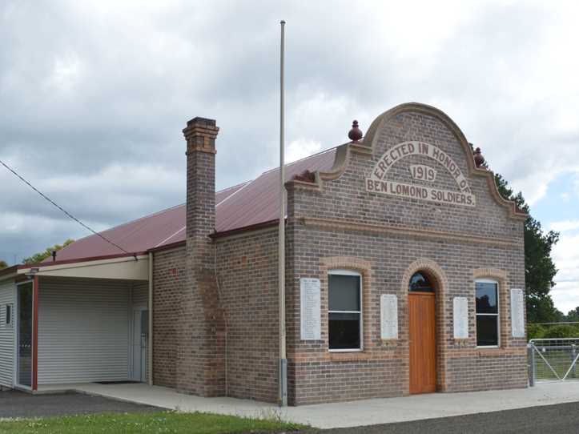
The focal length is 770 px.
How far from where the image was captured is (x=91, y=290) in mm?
21581

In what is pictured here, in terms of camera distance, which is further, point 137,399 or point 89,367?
point 89,367

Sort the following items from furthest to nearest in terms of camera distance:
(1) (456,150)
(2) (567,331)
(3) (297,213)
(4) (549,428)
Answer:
1. (2) (567,331)
2. (1) (456,150)
3. (3) (297,213)
4. (4) (549,428)

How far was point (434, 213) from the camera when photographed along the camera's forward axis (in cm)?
1818

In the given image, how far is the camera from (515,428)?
12.3 metres

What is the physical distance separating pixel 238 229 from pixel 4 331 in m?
8.18

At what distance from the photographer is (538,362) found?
21624mm

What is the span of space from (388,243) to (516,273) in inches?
178

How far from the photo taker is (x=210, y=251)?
17.9 metres

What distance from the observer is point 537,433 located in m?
11.7

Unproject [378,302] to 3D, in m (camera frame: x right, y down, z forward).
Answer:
(1.93, 1.85, 16.76)

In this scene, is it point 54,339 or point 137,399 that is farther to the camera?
point 54,339

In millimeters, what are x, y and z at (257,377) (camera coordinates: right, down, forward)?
(-679, 3402, 16306)

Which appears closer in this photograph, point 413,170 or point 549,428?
point 549,428

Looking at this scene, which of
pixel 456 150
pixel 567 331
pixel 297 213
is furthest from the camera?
pixel 567 331

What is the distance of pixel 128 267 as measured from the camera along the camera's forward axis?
66.2 ft

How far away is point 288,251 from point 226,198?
267 inches

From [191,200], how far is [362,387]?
5.74m

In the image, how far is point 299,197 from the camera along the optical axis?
1582 centimetres

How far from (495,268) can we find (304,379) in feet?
21.4

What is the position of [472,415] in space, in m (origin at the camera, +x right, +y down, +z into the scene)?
(3.31, 3.58, 13.94)

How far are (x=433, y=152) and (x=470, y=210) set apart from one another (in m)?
1.83

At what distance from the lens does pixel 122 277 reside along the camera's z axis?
65.4 ft
